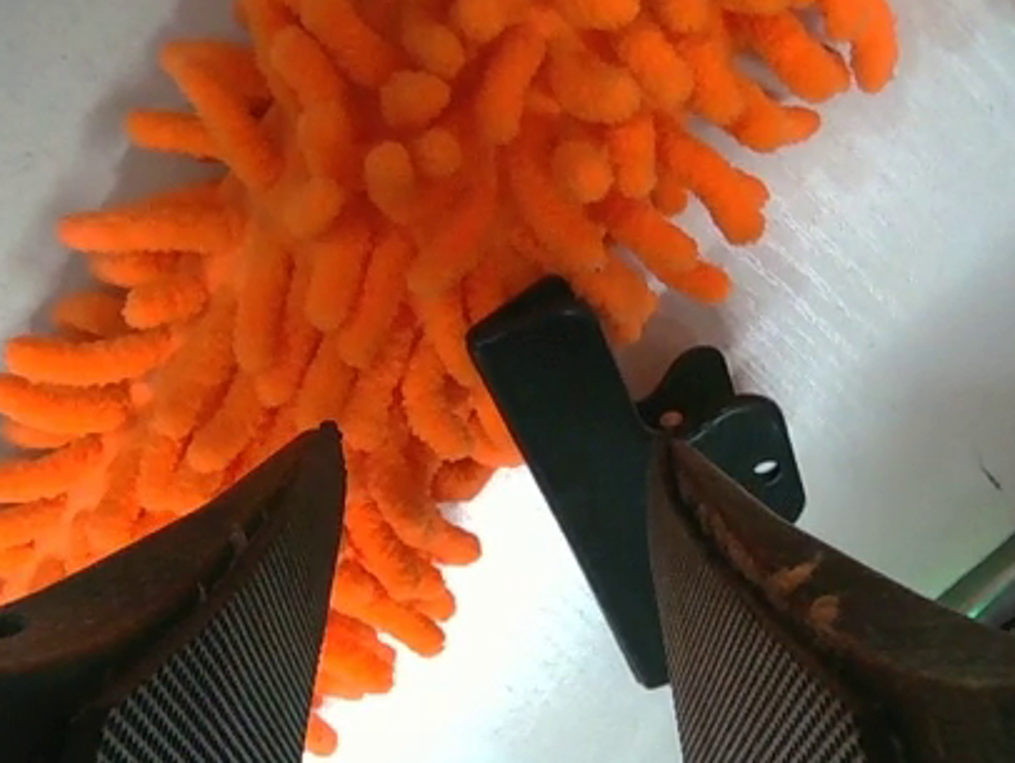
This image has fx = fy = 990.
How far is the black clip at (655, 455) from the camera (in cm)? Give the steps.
Actual size ≈ 4.1 cm
Edge pixels: (552, 508), (765, 399)
Size in pixels = √((765 − 552)² + (508 − 399)²) = 239 px
Distance = focal length × actual size / size in pixels = 990 × 4.1 / 239 = 17.0 cm
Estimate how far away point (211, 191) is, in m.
0.169
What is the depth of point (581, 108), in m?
0.142
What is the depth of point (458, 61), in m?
0.136
